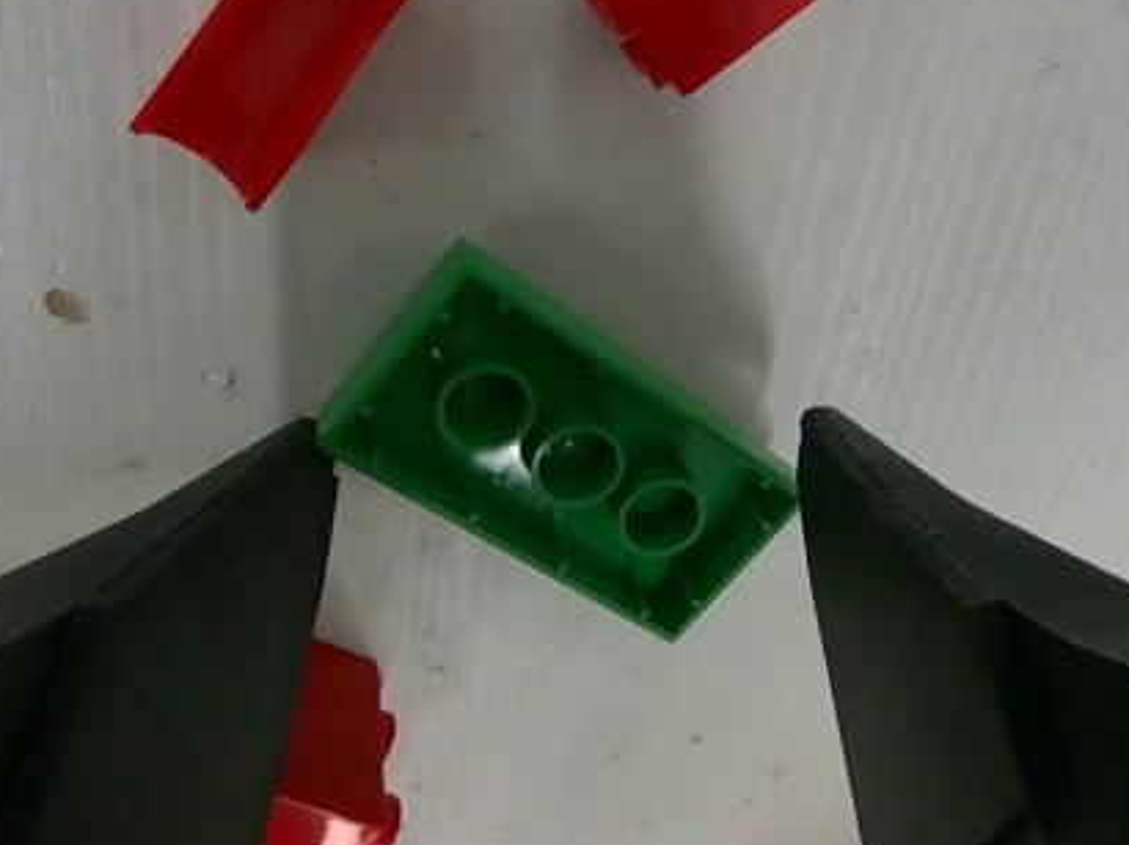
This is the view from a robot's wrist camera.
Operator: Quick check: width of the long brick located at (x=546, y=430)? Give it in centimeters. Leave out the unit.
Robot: 3.2
